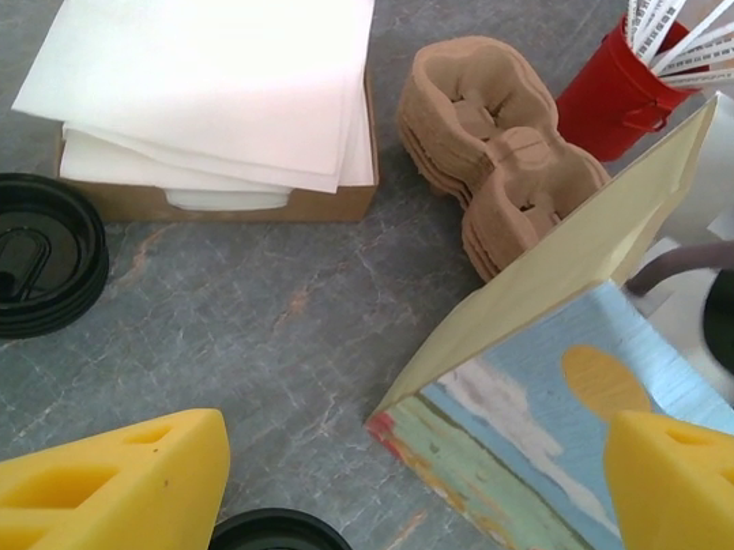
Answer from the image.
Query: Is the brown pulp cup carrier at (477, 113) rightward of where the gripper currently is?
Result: Yep
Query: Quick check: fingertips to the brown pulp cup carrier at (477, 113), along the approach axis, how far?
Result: 377 mm
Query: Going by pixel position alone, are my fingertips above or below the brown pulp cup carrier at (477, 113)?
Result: Below
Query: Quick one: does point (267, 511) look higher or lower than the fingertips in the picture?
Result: Lower
